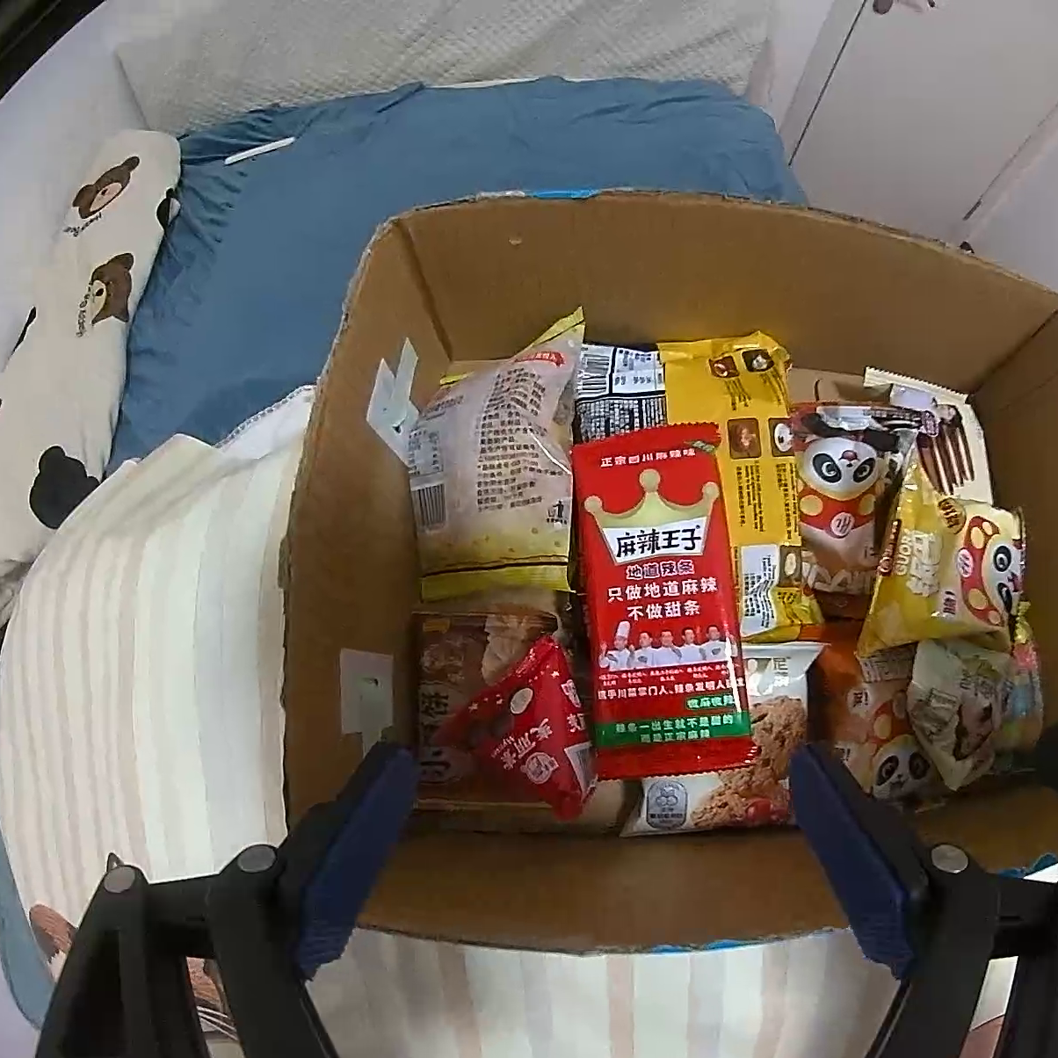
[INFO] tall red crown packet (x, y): (661, 606)
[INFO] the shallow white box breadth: Not in this picture
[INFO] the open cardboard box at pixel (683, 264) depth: 19.0 centimeters
